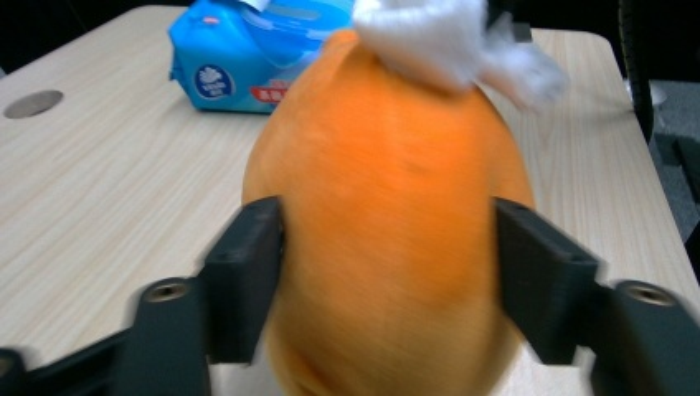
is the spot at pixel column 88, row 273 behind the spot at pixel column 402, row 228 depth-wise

Yes

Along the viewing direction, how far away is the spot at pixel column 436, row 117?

It's about 9.3 centimetres away.

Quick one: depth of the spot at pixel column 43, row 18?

It's roughly 140.8 centimetres from the lens.

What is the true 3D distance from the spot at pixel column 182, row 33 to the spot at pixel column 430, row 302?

approx 27.9 centimetres

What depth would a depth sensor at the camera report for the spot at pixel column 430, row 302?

8.0 centimetres.

